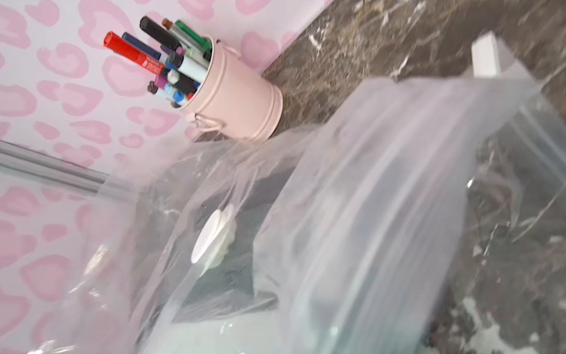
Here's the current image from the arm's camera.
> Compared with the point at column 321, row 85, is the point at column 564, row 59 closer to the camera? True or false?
true
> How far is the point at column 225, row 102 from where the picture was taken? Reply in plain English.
The point at column 225, row 102 lies at roughly 41 cm from the camera.
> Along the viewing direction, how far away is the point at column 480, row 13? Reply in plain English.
Seen from the camera, the point at column 480, row 13 lies at a depth of 29 cm.
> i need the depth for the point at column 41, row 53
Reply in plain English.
Relative to the camera, the point at column 41, row 53 sits at a depth of 50 cm.
